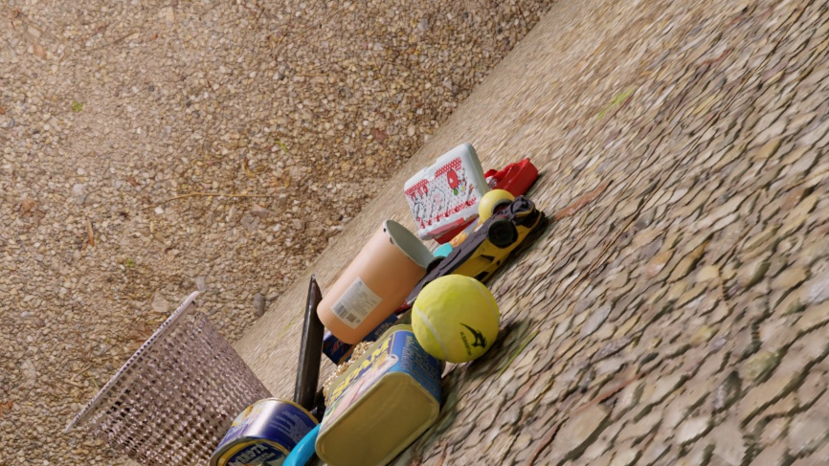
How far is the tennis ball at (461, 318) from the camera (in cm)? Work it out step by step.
Edge pixels: (455, 274), (455, 363)
Physical span ≈ 6.6 cm
Span in the image = 363 - 274 = 89 px
Focal length ≈ 880 px
Distance from the camera = focal length * physical span / span in the image = 880 * 6.6 / 89 = 65.3 cm
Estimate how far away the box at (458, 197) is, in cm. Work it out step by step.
Edge pixels: (417, 233), (531, 162)
Physical span ≈ 15.9 cm
Span in the image = sqrt((531 - 417)^2 + (233 - 162)^2) = 134 px
Distance from the camera = focal length * physical span / span in the image = 880 * 15.9 / 134 = 104.4 cm
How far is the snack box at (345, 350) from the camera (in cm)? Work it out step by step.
Edge pixels: (322, 343), (398, 322)
Physical span ≈ 9.1 cm
Span in the image = sqrt((398 - 322)^2 + (343 - 322)^2) = 79 px
Distance from the camera = focal length * physical span / span in the image = 880 * 9.1 / 79 = 101.4 cm
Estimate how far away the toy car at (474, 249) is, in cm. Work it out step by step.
Edge pixels: (405, 307), (531, 200)
Physical span ≈ 15.5 cm
Span in the image = sqrt((531 - 405)^2 + (307 - 200)^2) = 165 px
Distance from the camera = focal length * physical span / span in the image = 880 * 15.5 / 165 = 82.7 cm
